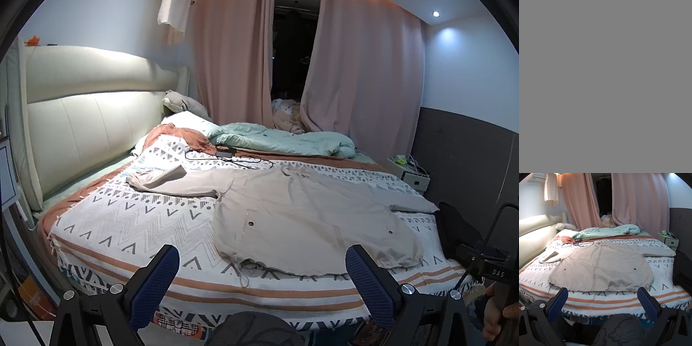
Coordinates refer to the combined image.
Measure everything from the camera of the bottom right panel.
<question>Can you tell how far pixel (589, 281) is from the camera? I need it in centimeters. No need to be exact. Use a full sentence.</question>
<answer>The camera sees pixel (589, 281) at a depth of 39 centimeters.</answer>
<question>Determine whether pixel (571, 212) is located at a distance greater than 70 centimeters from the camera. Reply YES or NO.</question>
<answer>YES</answer>
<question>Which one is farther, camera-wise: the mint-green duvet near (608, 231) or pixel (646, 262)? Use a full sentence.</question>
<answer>Measured from the camera, the farther of the mint-green duvet near (608, 231) and pixel (646, 262) is the mint-green duvet near (608, 231).</answer>
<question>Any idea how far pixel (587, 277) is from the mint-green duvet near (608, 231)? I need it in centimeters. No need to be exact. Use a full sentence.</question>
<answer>Going straight from pixel (587, 277) to the mint-green duvet near (608, 231) covers 122 centimeters.</answer>
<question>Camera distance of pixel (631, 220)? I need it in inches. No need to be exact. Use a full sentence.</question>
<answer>The camera sees pixel (631, 220) at a depth of 62 inches.</answer>
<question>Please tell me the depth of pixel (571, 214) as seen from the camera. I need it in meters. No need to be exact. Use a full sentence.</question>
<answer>The camera is separated from pixel (571, 214) by 1.67 meters.</answer>
